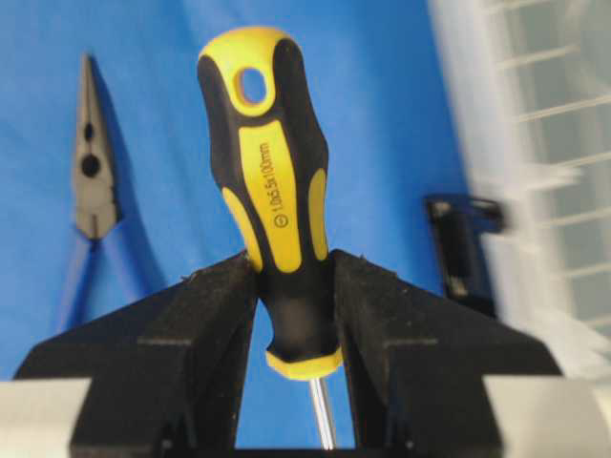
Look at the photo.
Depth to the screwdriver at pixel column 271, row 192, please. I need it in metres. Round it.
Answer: 0.13 metres
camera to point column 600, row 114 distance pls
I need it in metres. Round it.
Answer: 0.26 metres
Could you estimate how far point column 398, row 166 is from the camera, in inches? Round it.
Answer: 10 inches
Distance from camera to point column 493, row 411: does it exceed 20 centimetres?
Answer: no
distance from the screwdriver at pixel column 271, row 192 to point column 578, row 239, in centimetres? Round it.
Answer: 19 centimetres
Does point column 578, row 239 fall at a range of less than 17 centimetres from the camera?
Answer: no
